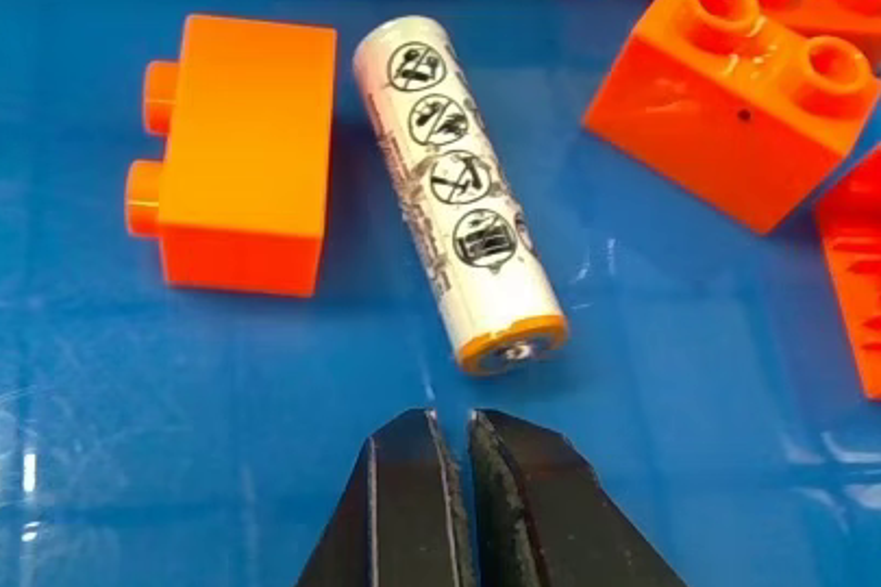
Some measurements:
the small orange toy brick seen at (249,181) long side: 0.038 metres
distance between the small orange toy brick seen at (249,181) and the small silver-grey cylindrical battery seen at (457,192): 0.029 metres
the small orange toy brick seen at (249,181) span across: 0.021 metres
